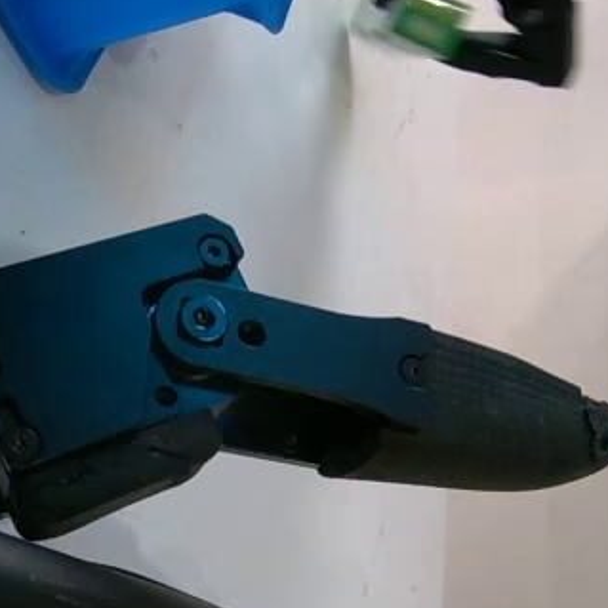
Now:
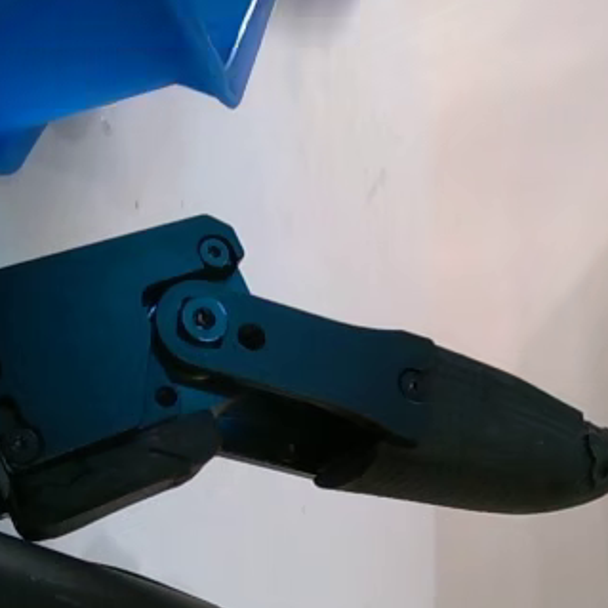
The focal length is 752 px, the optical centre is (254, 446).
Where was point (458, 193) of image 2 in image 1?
[489, 135]
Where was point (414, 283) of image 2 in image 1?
[440, 223]
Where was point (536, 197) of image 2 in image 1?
[568, 140]
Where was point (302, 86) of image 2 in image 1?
[338, 19]
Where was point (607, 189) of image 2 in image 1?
out of view
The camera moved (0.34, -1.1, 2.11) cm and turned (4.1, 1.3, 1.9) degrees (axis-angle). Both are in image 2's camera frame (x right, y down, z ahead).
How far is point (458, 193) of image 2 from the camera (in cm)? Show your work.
In image 1: (489, 135)
Lens distortion: small
Corrected for the turn = (489, 135) rotated by (-4.1, -1.3, -1.9) degrees = (455, 191)
Parallax in x = 455 − 458 = -3 px, too small to triangulate
Depth ≈ 77.2 cm
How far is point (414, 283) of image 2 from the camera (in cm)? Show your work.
In image 1: (440, 223)
Lens distortion: small
Corrected for the turn = (440, 223) rotated by (-4.1, -1.3, -1.9) degrees = (412, 276)
Parallax in y = 276 − 283 = -7 px, too small to triangulate
Depth ≈ 61.6 cm
